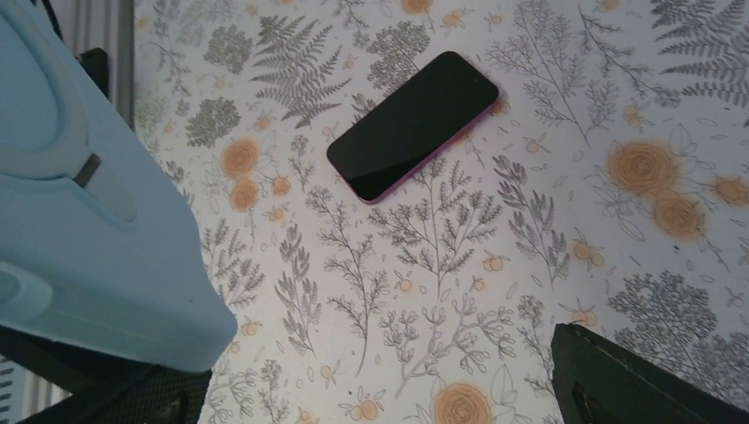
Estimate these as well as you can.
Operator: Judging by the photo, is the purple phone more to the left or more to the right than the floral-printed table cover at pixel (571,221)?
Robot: left
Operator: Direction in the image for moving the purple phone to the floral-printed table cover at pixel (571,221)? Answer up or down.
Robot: down
